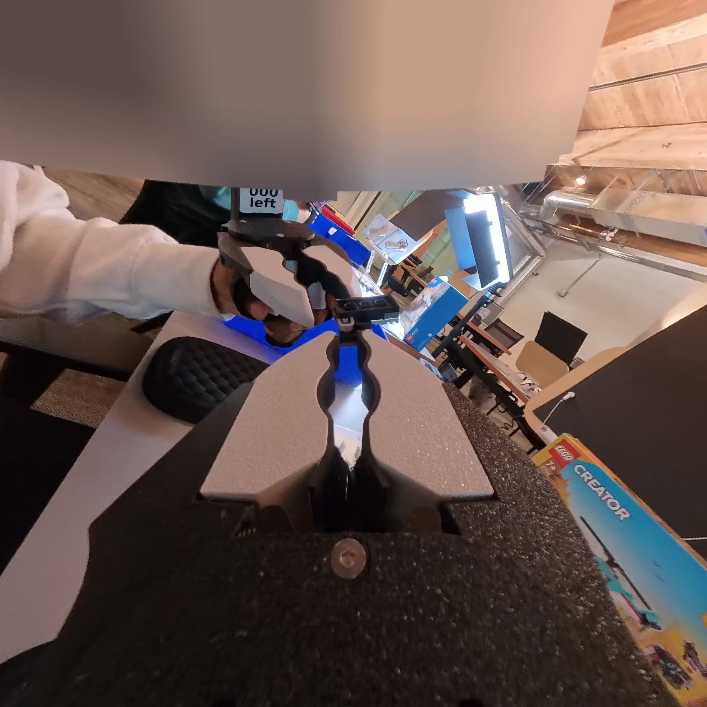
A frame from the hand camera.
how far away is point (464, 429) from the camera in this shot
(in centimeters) Looks like 8.0 centimeters.
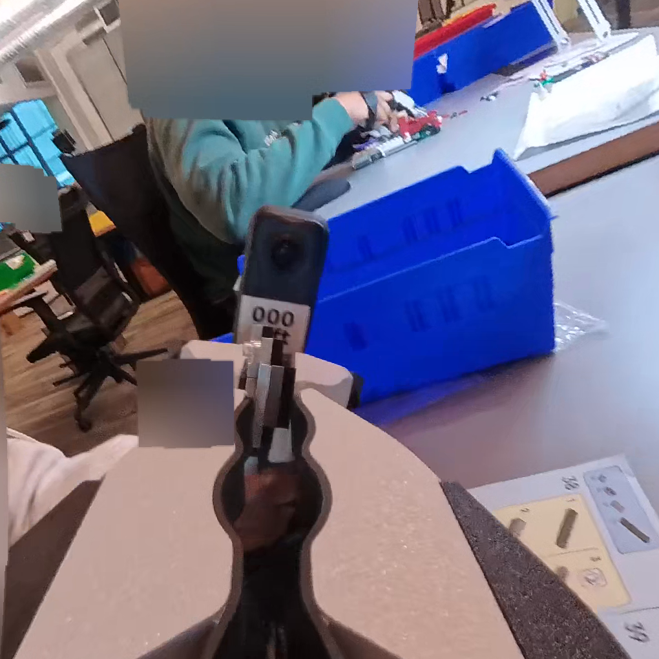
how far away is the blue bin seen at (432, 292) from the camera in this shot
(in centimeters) Looks like 37.8 centimeters.
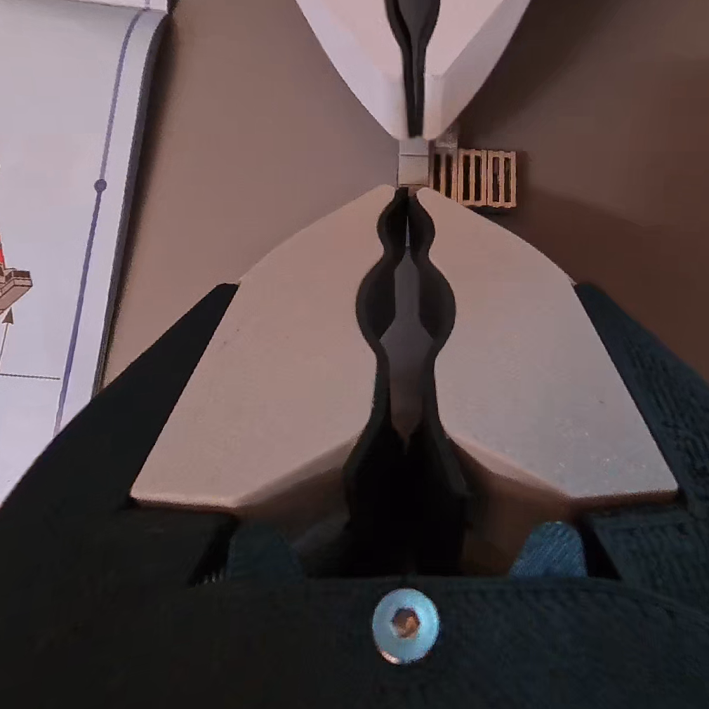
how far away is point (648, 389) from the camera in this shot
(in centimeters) Looks like 7.5 centimeters.
